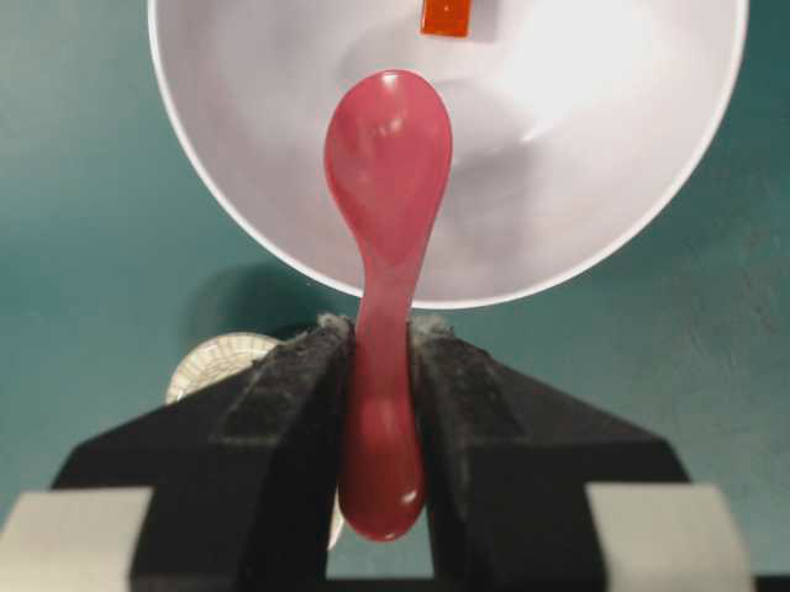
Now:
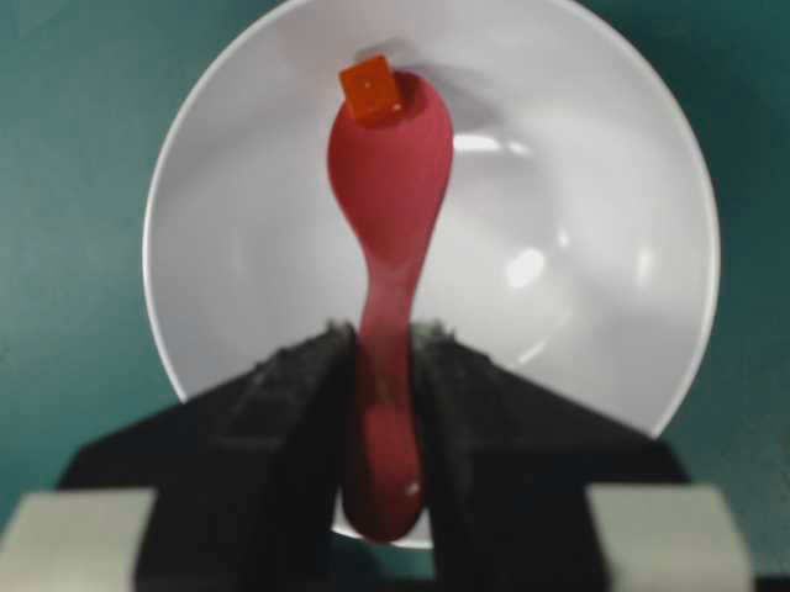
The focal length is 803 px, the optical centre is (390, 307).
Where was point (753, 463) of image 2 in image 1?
[714, 267]
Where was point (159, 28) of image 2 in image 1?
out of view
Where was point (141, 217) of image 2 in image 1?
out of view
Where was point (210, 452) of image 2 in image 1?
on the gripper
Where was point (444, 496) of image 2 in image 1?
on the gripper
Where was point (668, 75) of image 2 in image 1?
out of view
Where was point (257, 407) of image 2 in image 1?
on the gripper
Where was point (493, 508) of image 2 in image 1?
on the gripper
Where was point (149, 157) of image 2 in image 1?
out of view
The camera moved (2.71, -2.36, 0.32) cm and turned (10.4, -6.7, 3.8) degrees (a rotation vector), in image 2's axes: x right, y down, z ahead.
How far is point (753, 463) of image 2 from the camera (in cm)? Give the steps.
Same point in image 1: (714, 267)
Lens distortion: small
Without the rotation = (714, 267) rotated by (-10.4, 6.7, -3.8) degrees = (833, 389)
Shift in x = 833 - 753 = 80 px
Pixels from centre = 833 - 390 = 443 px
Depth = (focal length * move right - pixels from centre * move ahead) / shift = (803 * 2.71 - 443 * 0.32) / 80 = (2176.13 - 141.76) / 80 = 2034.37 / 80 = 25.4 cm
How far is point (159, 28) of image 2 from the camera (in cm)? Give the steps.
Same point in image 1: out of view, so can't triangulate
Depth by eye ~ 28.5 cm
